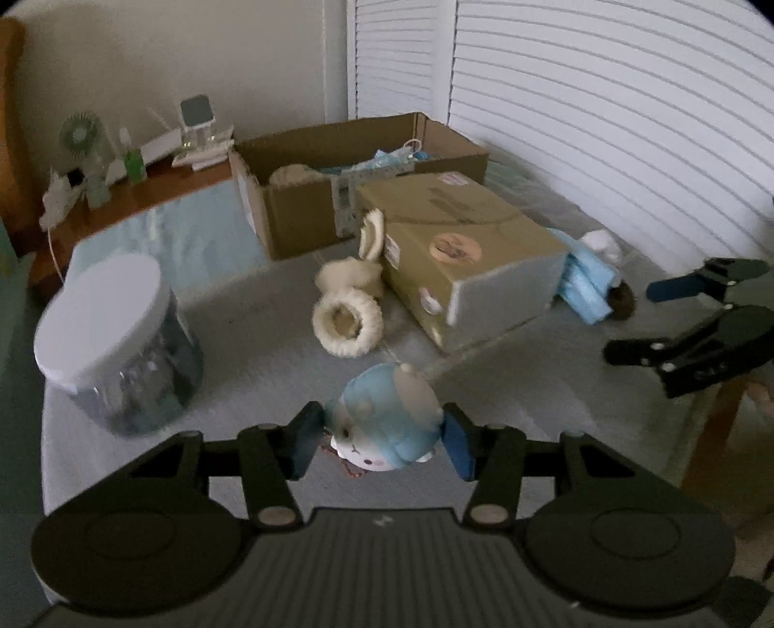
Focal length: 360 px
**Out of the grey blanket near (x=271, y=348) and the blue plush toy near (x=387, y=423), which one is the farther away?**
the grey blanket

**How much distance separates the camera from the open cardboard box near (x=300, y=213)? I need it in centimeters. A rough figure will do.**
~26cm

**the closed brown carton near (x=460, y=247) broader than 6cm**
no

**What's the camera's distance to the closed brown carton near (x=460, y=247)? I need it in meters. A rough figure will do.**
~0.20m

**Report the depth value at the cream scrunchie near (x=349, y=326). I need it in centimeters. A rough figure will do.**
~23cm

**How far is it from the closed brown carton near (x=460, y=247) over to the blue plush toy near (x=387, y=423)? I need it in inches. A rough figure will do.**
~5in

